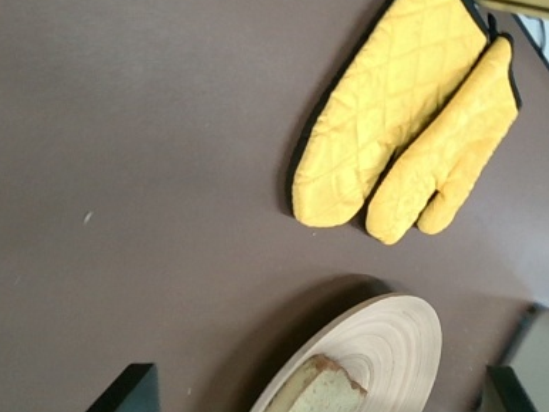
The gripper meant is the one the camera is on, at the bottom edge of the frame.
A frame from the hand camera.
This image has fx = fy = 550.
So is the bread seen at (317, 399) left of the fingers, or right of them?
Left.
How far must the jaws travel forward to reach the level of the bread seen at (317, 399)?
12.4 in.
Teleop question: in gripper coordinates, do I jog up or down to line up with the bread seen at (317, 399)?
Down.
